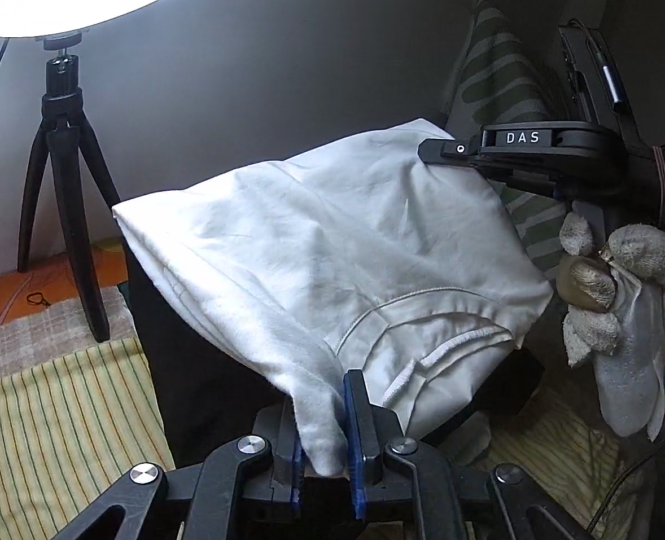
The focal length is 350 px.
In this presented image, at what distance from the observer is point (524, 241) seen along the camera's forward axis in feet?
1.676

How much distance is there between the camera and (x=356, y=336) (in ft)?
0.534

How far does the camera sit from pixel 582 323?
0.152 meters

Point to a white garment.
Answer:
(316, 257)

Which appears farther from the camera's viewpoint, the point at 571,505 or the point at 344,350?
the point at 571,505

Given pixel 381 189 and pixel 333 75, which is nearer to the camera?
pixel 381 189

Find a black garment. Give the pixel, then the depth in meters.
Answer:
(203, 370), 0.140 meters

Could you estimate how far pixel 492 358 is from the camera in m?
0.192

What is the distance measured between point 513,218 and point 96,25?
1.970 ft

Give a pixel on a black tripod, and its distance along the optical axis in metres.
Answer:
(62,189), 0.176 metres

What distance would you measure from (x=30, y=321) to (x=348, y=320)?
25.2 cm

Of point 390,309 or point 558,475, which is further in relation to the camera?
point 558,475

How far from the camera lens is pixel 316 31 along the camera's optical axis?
12.22 inches

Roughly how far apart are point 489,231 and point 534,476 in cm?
20.1

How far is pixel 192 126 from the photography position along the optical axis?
30.0cm

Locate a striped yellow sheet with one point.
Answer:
(5, 438)

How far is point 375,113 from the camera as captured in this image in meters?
0.449

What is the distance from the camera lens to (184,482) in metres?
0.062

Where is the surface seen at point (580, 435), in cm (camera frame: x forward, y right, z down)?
(24.9, 24.7, 16.0)

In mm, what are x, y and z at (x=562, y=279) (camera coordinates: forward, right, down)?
(158, 125, 4)

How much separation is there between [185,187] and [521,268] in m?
0.325
